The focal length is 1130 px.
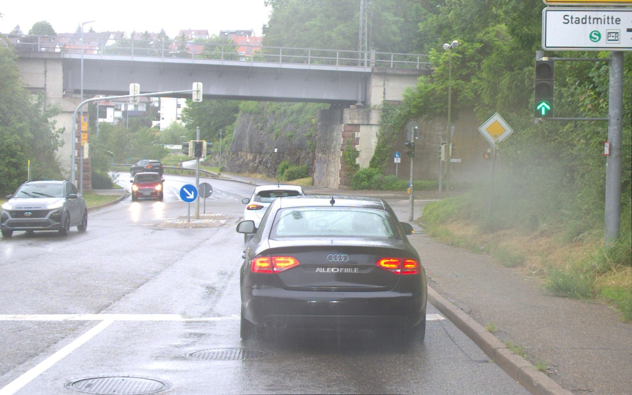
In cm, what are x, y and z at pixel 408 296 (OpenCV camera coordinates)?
(81, 88, 966)

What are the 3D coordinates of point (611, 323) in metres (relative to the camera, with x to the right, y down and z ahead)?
(3.15, 1.37, 11.92)

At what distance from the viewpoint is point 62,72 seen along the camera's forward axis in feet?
233

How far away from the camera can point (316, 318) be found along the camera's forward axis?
31.8 ft

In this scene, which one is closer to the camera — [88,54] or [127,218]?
[127,218]

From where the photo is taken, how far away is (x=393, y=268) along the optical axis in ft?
31.6

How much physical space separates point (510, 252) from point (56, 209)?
577 inches

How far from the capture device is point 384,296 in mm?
9733

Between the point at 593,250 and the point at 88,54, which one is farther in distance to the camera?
the point at 88,54

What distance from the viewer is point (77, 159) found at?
71.5 m

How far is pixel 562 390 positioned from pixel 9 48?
5724 cm

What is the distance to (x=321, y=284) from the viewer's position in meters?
9.66

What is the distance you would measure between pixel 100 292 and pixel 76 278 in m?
2.31

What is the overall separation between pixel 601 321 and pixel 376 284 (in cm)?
351

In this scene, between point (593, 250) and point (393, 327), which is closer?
point (393, 327)

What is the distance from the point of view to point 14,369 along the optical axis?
8.99m

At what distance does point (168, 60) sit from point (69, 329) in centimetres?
6178

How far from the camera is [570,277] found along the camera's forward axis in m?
15.0

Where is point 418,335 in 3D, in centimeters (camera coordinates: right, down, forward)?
(89, 121, 965)

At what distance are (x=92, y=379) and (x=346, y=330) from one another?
221 cm

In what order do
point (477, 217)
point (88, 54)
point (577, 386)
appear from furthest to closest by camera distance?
1. point (88, 54)
2. point (477, 217)
3. point (577, 386)

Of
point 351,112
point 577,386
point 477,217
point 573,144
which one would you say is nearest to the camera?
point 577,386

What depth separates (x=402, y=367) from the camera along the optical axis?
968cm
